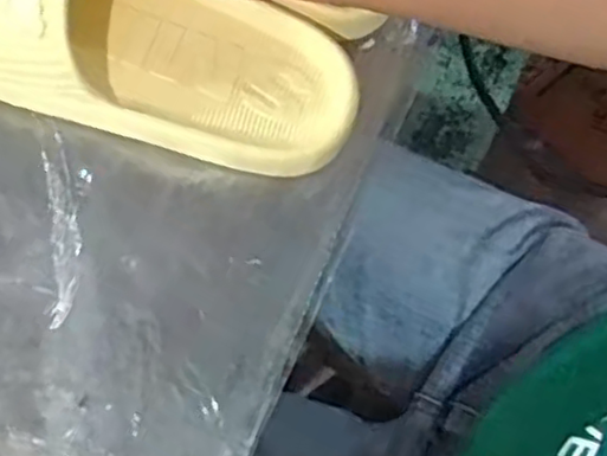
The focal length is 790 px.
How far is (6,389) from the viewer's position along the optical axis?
14.03 inches

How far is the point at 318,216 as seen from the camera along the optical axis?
404 mm

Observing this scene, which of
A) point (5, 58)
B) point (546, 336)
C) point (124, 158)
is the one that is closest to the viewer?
point (5, 58)

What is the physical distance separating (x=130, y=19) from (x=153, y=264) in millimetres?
122

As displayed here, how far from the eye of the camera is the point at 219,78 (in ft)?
1.257

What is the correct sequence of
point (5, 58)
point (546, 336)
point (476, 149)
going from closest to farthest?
point (5, 58) → point (546, 336) → point (476, 149)

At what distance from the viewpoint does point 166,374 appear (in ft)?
1.193

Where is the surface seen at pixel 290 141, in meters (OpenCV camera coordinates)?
(-0.007, -0.043, 0.384)

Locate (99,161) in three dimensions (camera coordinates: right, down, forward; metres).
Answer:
(-0.101, -0.033, 0.381)

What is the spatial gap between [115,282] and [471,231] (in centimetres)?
31.2

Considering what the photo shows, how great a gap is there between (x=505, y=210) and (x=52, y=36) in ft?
1.295

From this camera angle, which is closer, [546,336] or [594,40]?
[594,40]

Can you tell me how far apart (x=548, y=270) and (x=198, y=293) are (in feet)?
0.964

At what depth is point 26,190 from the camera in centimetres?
37.3

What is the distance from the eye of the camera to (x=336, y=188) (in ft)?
1.346

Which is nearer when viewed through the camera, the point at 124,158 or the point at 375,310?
the point at 124,158

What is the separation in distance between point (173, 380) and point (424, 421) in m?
0.232

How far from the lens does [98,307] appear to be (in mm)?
368

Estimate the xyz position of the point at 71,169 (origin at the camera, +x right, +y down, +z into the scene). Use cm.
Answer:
(-11.4, -2.9, 37.6)

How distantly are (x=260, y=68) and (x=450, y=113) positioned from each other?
608mm

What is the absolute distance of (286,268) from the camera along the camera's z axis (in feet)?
1.293

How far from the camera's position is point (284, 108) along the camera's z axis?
0.389 metres
